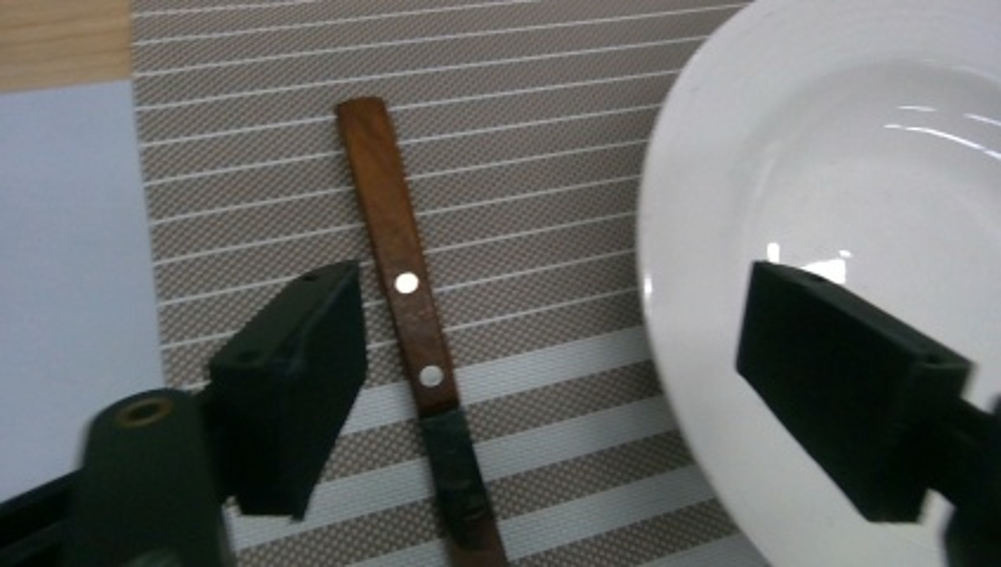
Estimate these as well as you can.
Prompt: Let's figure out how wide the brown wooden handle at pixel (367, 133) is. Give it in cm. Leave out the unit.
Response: 1.4

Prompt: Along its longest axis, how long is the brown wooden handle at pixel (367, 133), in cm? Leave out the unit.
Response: 9.9

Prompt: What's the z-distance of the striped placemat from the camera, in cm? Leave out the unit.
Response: 18.4

